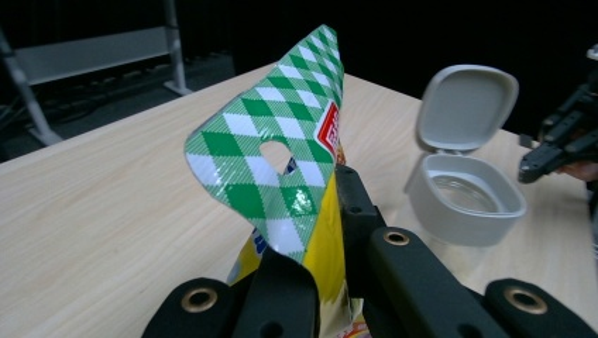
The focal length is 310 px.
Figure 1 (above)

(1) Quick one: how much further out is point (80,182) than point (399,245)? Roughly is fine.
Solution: around 27cm
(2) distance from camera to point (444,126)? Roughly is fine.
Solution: around 28cm
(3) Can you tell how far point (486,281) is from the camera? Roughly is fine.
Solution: around 30cm
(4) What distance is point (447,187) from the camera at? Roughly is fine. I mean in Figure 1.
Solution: around 29cm
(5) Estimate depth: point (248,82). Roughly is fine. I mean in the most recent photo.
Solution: around 59cm
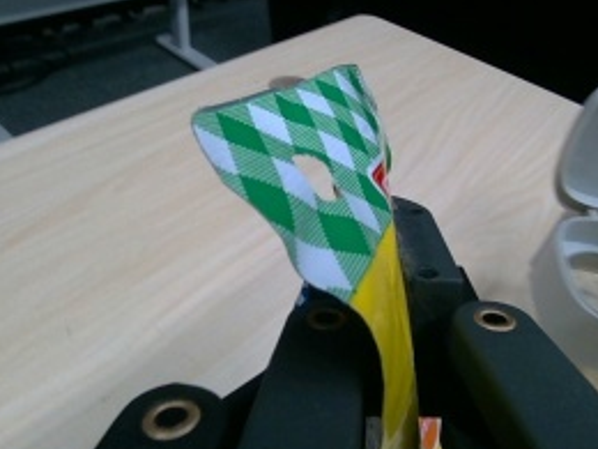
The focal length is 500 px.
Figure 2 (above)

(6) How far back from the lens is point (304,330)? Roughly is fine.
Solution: around 7cm
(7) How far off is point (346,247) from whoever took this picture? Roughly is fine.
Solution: around 7cm
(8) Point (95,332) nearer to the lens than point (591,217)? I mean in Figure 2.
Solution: no
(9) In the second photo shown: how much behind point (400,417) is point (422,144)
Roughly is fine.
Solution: around 41cm
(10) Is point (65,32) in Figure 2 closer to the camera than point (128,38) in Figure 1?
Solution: no
